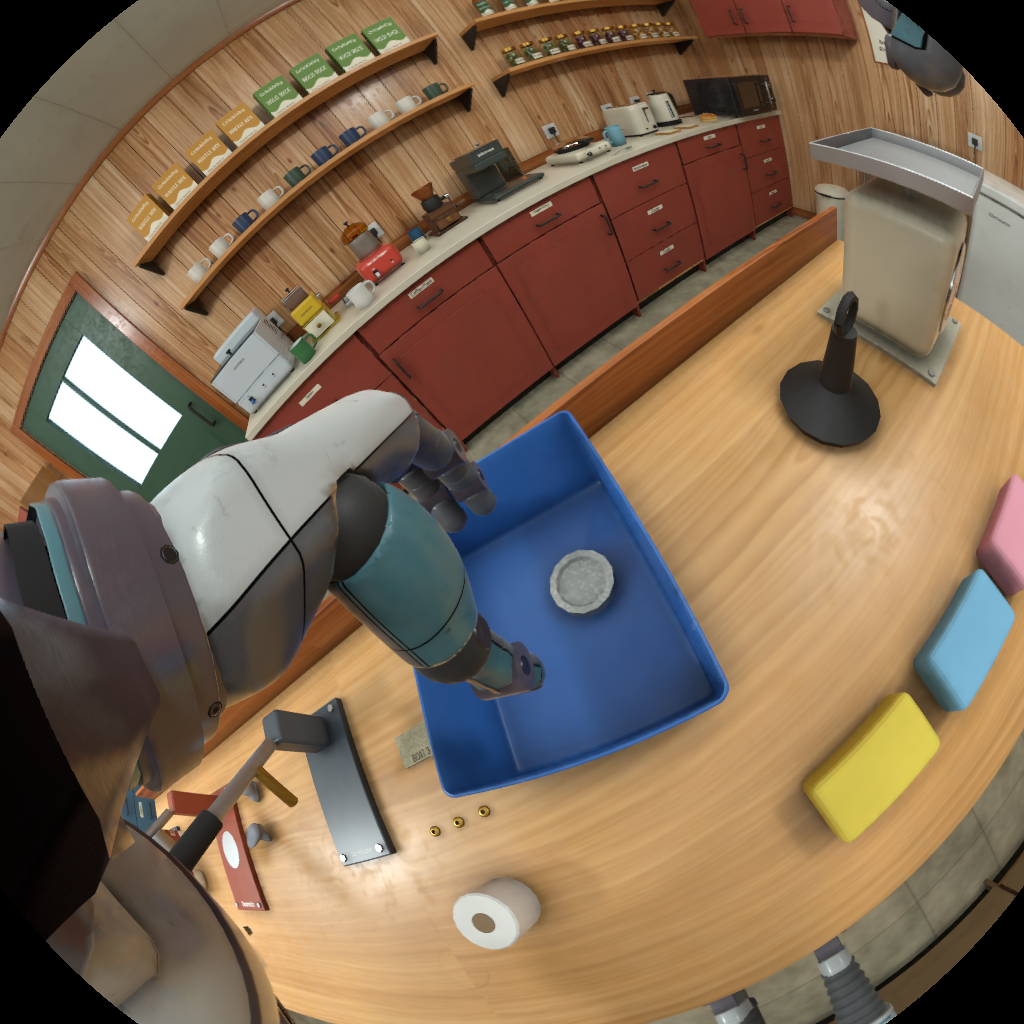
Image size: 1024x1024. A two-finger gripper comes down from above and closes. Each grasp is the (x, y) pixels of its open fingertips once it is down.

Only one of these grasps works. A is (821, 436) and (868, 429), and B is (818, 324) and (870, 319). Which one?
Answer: B

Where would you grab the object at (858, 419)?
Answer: [[824, 318], [860, 330]]

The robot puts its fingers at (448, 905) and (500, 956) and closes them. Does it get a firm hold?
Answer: No

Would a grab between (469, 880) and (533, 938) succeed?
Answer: Yes

